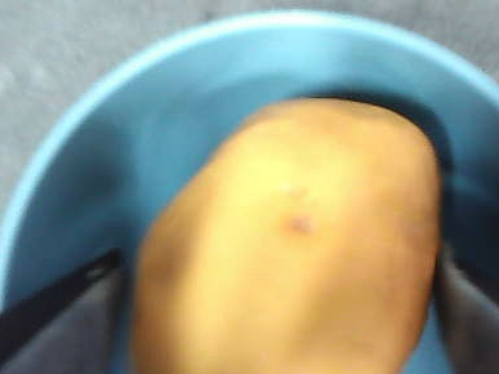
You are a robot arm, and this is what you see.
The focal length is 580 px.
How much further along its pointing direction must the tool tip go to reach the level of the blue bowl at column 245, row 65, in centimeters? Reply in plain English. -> The forward offset of the blue bowl at column 245, row 65 from the gripper's fingertips along the gripper's axis is 2.0 centimeters.
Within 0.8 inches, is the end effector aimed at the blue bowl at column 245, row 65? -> No.
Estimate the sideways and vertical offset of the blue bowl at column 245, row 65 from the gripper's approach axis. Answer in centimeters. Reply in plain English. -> In the tool frame, pointing the fingers straight at the blue bowl at column 245, row 65 calls for a shift of 0.8 centimeters to the left and 4.2 centimeters up.
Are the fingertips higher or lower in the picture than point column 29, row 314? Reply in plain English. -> In the picture, the fingertips appear higher than point column 29, row 314.
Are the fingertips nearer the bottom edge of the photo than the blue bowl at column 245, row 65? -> Yes.
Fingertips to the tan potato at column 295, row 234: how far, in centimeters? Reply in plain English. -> The distance separating the tan potato at column 295, row 234 from the fingertips is 3.2 centimeters.
